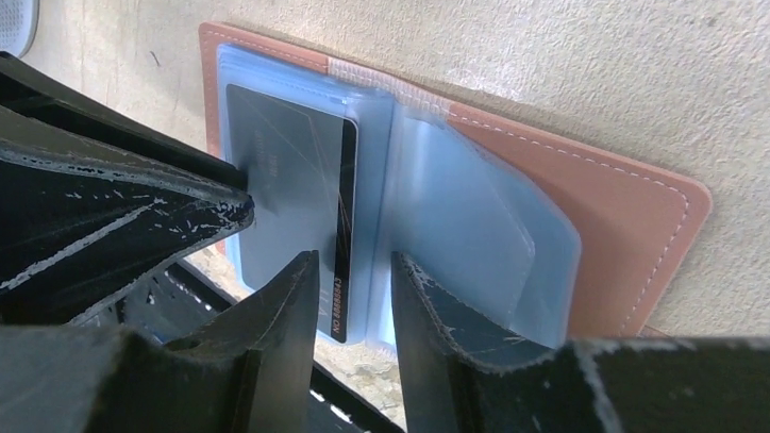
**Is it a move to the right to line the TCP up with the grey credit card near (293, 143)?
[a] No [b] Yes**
a

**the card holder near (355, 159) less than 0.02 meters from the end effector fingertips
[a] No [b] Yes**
a

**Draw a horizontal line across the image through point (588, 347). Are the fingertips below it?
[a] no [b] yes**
a

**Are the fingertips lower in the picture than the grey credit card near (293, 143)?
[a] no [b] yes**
b

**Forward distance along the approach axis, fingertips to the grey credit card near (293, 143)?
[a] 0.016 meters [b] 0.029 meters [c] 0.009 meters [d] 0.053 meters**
b

